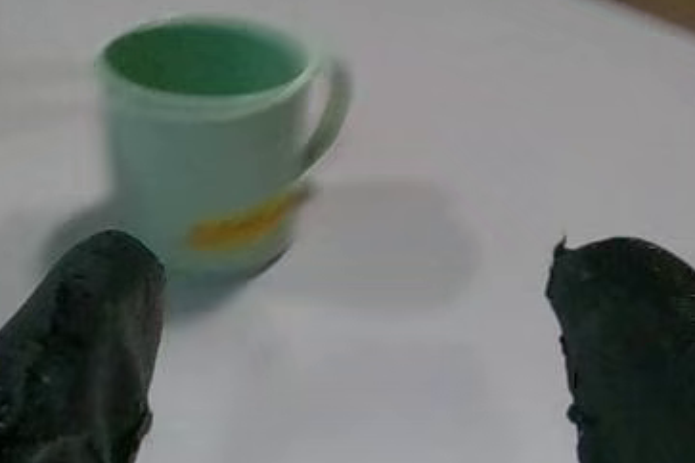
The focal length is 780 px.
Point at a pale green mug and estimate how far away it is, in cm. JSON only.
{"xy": [213, 152], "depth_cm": 26.9}
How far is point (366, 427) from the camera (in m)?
0.254
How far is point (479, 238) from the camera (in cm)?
33.9
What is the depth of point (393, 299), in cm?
30.4
